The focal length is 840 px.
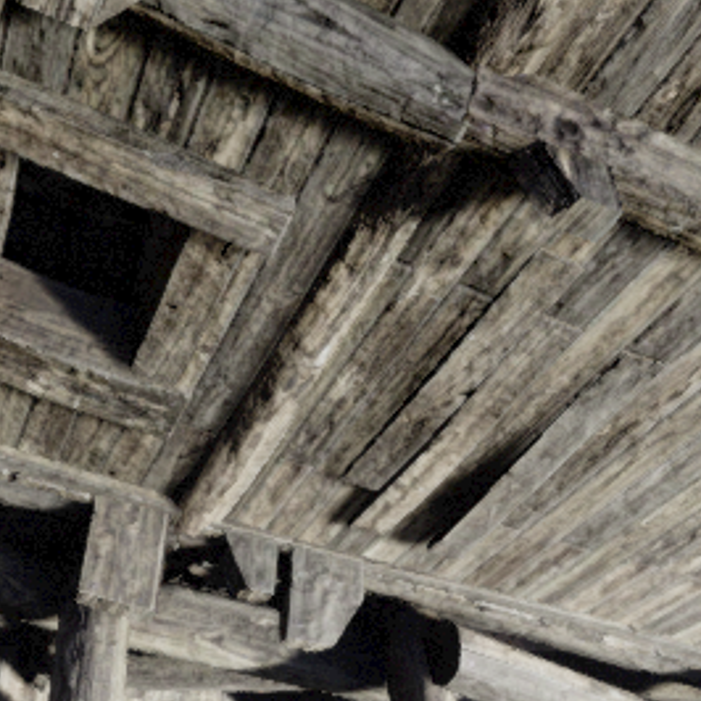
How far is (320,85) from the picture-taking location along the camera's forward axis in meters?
3.05

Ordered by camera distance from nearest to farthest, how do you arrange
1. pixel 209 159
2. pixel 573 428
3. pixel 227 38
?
pixel 227 38 < pixel 209 159 < pixel 573 428

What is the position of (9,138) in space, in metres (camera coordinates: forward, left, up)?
(3.10, 1.26, 0.76)

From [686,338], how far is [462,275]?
3.46ft

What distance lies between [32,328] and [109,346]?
38cm

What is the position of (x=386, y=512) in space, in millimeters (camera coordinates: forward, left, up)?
(4743, -180, -920)

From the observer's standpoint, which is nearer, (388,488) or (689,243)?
(689,243)

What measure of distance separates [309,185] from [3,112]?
116 cm

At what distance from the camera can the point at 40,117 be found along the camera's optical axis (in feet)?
10.0

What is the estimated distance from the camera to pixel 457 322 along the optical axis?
12.9 ft

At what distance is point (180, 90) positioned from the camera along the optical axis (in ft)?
10.5

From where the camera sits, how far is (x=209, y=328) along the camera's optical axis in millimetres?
3880

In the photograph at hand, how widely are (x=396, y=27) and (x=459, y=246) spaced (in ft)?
2.98

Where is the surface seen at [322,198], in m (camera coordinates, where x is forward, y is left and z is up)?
(3.50, 0.14, 0.56)

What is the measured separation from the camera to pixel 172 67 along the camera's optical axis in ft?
10.3

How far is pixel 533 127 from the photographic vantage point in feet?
10.6

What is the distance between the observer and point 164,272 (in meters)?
3.83

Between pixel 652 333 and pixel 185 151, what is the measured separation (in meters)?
2.14

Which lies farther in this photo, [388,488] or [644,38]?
[388,488]

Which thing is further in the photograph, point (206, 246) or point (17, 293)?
point (17, 293)

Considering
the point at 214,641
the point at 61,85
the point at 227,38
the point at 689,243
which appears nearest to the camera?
the point at 227,38

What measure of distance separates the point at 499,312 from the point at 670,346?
2.65 ft

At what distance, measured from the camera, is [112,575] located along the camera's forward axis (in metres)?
4.31
